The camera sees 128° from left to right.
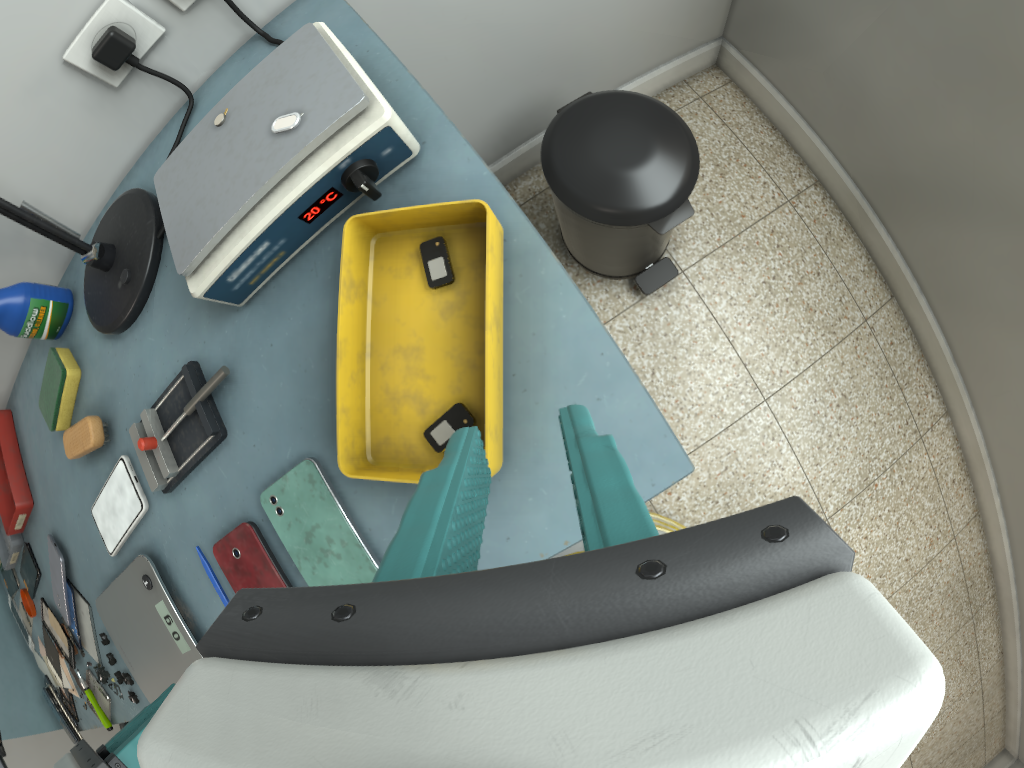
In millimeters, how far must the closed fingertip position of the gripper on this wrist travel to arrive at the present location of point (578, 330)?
124

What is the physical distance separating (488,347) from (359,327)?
10.2cm

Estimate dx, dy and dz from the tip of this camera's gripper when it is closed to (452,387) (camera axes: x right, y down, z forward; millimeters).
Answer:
(-44, -22, 115)

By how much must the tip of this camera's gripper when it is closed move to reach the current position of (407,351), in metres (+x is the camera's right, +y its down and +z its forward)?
(-0.076, -0.046, 0.121)

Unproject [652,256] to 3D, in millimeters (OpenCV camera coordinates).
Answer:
(279, -253, 861)

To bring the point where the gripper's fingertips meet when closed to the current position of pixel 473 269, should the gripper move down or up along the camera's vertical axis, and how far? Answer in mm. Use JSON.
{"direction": "up", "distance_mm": 100}

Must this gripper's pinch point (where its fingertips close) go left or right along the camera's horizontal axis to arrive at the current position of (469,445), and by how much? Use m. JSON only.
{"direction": "left", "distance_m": 0.020}

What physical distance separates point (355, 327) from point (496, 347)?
9.9cm

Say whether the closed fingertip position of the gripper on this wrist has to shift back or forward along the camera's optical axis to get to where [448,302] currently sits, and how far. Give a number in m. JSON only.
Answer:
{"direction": "forward", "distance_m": 0.116}

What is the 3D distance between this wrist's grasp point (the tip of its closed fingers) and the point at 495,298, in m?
0.117

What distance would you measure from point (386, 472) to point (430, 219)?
0.167 meters

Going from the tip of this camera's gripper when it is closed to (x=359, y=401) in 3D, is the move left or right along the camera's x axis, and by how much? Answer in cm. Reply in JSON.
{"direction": "left", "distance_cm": 10.9}

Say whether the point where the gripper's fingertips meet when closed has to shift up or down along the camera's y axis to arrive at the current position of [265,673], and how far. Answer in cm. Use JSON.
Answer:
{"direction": "down", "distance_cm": 2.0}

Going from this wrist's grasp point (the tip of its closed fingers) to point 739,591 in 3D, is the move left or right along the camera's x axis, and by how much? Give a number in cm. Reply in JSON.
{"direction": "right", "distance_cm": 2.6}

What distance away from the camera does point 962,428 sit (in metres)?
0.767

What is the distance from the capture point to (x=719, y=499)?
36.89 inches

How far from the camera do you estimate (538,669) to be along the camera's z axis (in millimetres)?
49

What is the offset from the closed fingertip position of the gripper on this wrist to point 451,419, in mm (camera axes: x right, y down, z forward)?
(-44, -1, 110)

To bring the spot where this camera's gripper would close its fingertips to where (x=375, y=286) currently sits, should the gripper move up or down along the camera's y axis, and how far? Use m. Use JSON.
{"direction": "up", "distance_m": 0.093}

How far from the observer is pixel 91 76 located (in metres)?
0.254
